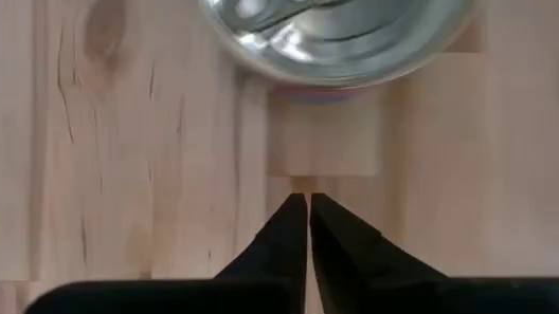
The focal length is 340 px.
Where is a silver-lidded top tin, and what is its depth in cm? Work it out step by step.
Position in the image: (335, 22)
Edges: (211, 23), (463, 23)
Span in the image = 463 - 211 = 252 px
True span ~ 10.2 cm
Depth = focal length * true span / span in the image = 340 * 10.2 / 252 = 13.8 cm
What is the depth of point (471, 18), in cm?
14.1
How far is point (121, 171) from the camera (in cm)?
13.8
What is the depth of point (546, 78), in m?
0.139
